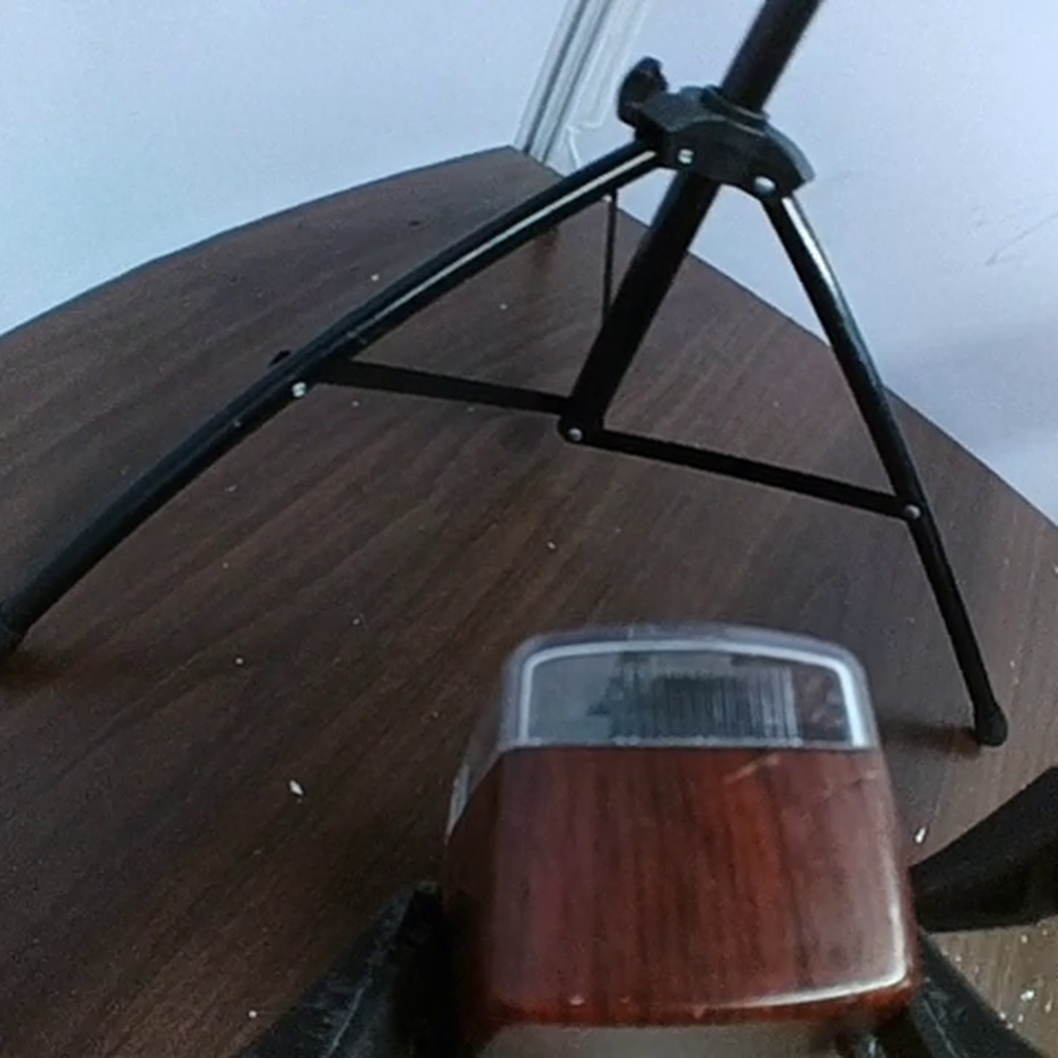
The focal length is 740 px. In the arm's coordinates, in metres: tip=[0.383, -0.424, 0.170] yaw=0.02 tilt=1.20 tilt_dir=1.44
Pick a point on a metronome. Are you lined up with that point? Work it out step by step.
Metronome: pixel (671, 871)
Where the gripper would land if lowered vertically: (642, 930)
Error right in the image ≈ -0.014 m (measured in the arm's xy plane; from this camera angle, the point appears right of the landing spot)
Error up in the image ≈ -0.006 m (measured in the arm's xy plane; from this camera angle, the point appears above the landing spot)
Image right, in the arm's axes = (cos(yaw), sin(yaw)) = (cos(0.02), sin(0.02)) = (1.000, 0.020)
Image up, in the arm's axes = (-sin(yaw), cos(yaw)) = (-0.020, 1.000)
Move = error right * image right + error up * image up = -0.014 * (1.000, 0.020) + (-0.006) * (-0.020, 1.000) = (-0.014, -0.006) m
New position = tip + move = (0.383, -0.424) + (-0.014, -0.006) = (0.369, -0.430) m
Distance to move = sqrt((-0.014)^2 + (-0.006)^2) = 0.015 m
Lined up (within 0.02 m)? 0.015 < 0.02, so yes
